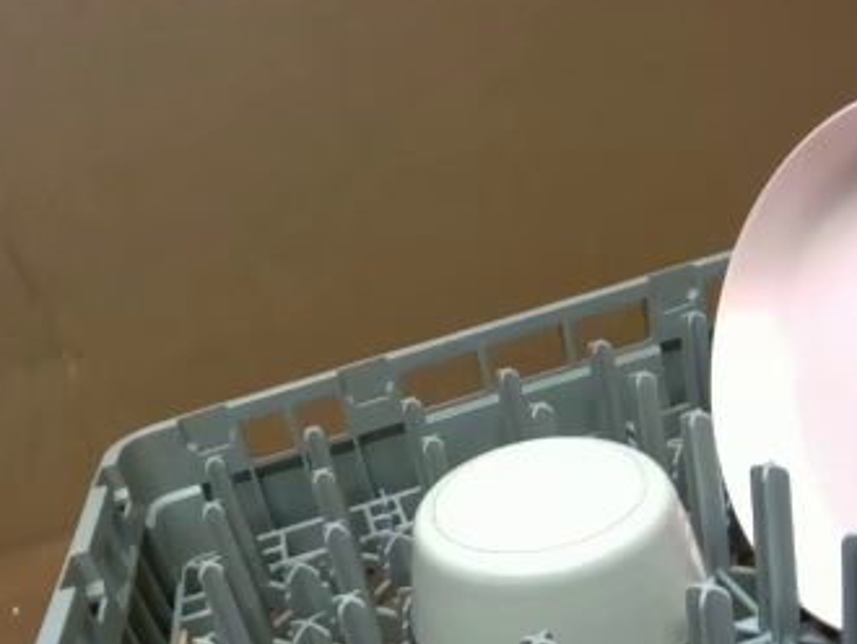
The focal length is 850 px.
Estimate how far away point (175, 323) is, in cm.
57.8
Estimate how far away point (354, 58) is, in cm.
52.2
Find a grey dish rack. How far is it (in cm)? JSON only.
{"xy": [242, 551], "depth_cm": 46.2}
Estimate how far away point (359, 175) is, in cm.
55.1
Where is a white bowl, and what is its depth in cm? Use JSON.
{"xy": [554, 538], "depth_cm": 28.5}
